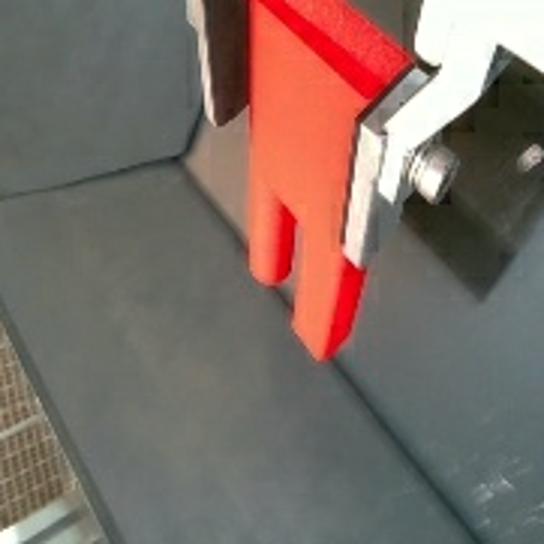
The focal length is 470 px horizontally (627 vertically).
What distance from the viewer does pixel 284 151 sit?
14.9 cm

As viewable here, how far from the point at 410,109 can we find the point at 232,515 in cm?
32.8

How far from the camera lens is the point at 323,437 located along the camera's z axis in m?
0.388

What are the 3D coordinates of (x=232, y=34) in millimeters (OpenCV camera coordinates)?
(-12, -54, 140)

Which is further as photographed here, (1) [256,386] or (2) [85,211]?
(2) [85,211]

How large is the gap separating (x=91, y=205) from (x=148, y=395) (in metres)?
0.173

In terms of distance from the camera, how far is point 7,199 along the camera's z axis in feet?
1.638

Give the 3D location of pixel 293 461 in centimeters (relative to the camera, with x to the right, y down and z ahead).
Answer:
(1.7, 11.5, 38.3)

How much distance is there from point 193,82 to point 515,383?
345 millimetres

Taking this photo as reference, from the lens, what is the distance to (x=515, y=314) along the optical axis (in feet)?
1.090

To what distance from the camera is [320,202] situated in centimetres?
14.5

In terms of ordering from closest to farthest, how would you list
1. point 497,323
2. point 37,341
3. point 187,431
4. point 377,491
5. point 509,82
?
point 509,82, point 497,323, point 377,491, point 187,431, point 37,341

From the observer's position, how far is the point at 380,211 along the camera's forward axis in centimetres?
11.6

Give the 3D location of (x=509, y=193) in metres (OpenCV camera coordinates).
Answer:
(0.164, -0.041, 0.321)

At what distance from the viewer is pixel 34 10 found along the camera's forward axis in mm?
421

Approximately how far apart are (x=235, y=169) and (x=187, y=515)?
0.781 feet

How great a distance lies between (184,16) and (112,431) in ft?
0.947

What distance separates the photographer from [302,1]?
0.420 feet

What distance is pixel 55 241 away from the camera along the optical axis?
1.557 ft

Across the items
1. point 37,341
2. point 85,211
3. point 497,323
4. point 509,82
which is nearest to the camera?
point 509,82

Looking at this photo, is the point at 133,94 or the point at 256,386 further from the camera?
the point at 133,94

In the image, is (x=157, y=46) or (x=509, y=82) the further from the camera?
(x=157, y=46)

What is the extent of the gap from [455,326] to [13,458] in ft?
2.840
